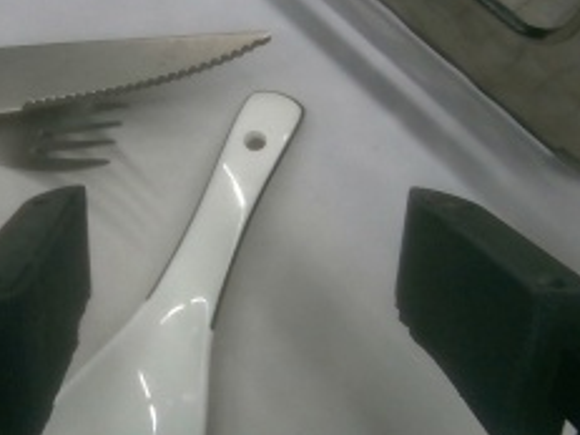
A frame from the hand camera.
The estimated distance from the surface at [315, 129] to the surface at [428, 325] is 3 inches.
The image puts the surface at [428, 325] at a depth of 4 inches.
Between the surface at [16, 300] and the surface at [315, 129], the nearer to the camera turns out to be the surface at [16, 300].
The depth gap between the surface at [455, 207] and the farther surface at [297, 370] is 2 inches.
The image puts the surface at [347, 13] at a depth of 7 inches.
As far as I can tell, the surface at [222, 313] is 6 inches from the camera.
